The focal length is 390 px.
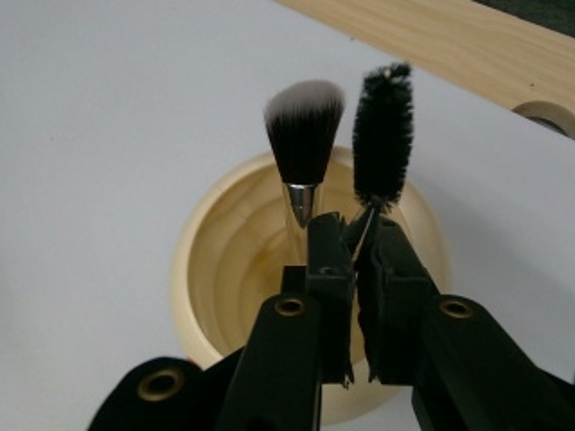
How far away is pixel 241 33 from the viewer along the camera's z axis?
12.46 inches

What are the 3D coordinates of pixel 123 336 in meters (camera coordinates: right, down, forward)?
(-0.098, 0.073, 0.239)

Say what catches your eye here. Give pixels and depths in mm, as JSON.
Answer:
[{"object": "black bottle brush", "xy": [380, 135], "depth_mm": 85}, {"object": "makeup brush", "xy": [302, 146], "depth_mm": 126}]

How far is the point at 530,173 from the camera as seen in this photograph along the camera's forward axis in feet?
0.717

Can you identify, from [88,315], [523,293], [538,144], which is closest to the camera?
[523,293]

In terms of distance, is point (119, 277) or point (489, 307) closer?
point (489, 307)

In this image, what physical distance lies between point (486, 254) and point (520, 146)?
2.87 inches

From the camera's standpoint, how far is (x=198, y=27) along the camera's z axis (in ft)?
1.085

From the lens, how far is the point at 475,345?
5.9 cm

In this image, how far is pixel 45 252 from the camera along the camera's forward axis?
0.277m

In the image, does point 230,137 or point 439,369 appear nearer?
point 439,369

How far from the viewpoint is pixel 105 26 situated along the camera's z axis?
1.180 feet

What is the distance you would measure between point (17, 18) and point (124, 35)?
0.438 feet

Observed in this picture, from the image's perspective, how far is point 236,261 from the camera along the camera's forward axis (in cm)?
18.1

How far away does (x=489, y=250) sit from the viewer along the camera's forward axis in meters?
0.208

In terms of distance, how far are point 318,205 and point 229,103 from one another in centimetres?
18.0

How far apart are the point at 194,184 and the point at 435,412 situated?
0.752 feet

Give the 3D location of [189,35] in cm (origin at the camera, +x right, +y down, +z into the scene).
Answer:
(-8.1, -15.1, 33.0)
